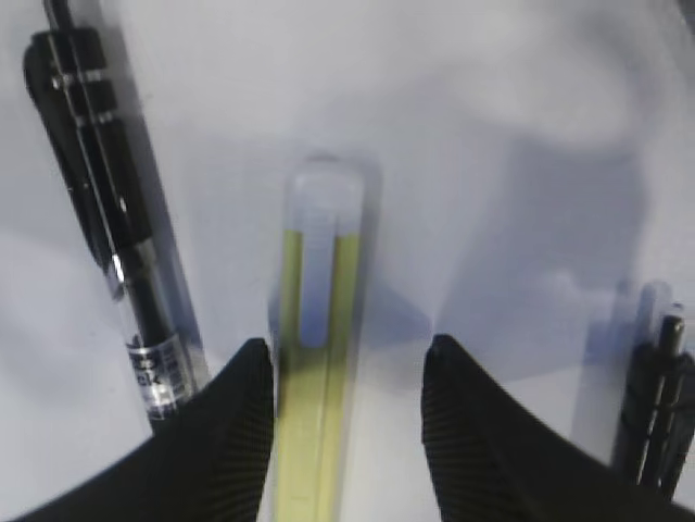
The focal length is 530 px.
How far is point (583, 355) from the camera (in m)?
0.119
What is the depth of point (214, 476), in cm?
7.1
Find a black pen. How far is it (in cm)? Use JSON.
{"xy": [68, 86], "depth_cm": 10.0}
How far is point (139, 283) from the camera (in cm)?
11.5
